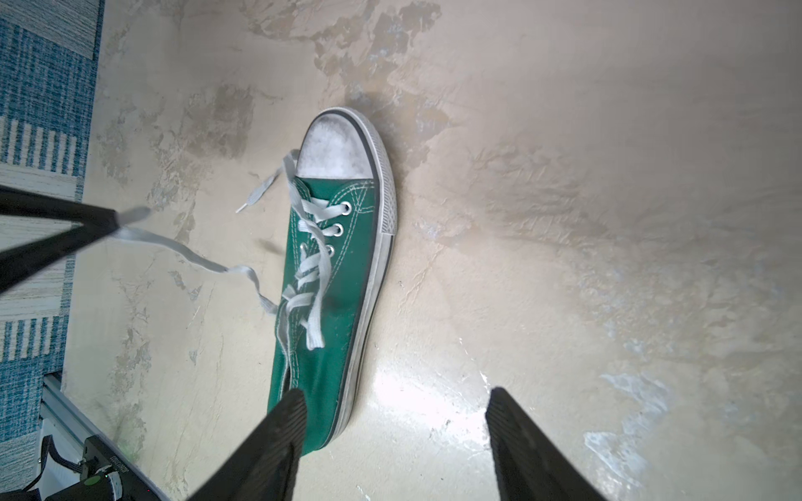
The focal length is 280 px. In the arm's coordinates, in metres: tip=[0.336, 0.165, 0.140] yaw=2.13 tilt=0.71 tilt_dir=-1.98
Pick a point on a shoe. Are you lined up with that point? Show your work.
Shoe: pixel (341, 234)
Going straight down, the gripper lands at: (467, 336)
Error right in the image ≈ -0.086 m
Error up in the image ≈ 0.072 m
Image right, in the arm's axes = (cos(yaw), sin(yaw)) = (cos(2.13), sin(2.13)) = (-0.531, 0.848)
Image up, in the arm's axes = (-sin(yaw), cos(yaw)) = (-0.848, -0.531)
Move = error right · image right + error up · image up = -0.086 · (-0.531, 0.848) + 0.072 · (-0.848, -0.531) = (-0.015, -0.111) m
Target = tip + move = (0.336, 0.165) + (-0.015, -0.111) = (0.321, 0.054) m
Distance to move = √((-0.015)² + (-0.111)²) = 0.112 m
Lined up (within 0.02 m)? 0.112 ≥ 0.02, so no
